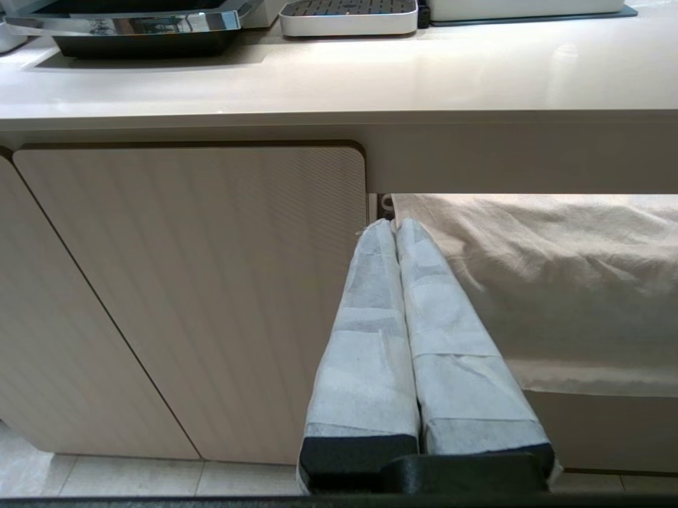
Input: How far is the cabinet door at (x=185, y=295) from where the picture was taken? [cm]
Output: roughly 67.9 cm
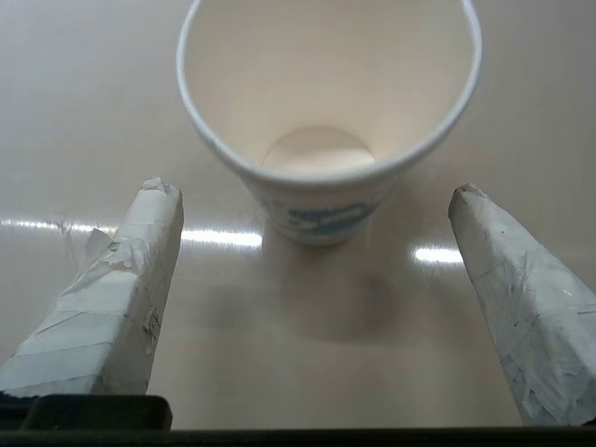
Input: How far is the surface at (x=183, y=356) from where the picture was taken? [cm]
Output: roughly 16.5 cm
